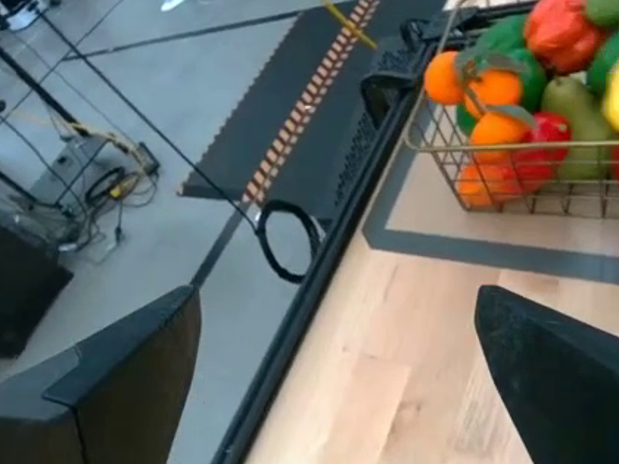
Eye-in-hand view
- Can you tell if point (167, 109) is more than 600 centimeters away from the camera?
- No
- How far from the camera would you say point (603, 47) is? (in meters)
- 0.364 meters
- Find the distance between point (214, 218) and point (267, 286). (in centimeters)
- 52.0 centimeters
